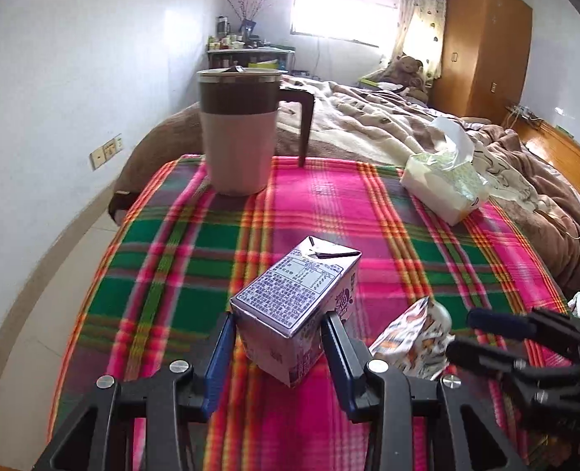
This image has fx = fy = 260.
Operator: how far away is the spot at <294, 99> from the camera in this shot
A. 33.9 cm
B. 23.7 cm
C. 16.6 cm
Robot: B
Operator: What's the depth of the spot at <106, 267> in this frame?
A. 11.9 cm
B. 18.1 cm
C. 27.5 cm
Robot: B
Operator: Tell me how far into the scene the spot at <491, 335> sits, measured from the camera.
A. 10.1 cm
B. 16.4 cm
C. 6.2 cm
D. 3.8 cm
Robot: B
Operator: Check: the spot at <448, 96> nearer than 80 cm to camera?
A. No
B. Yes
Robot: A
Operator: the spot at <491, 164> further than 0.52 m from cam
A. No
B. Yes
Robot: B
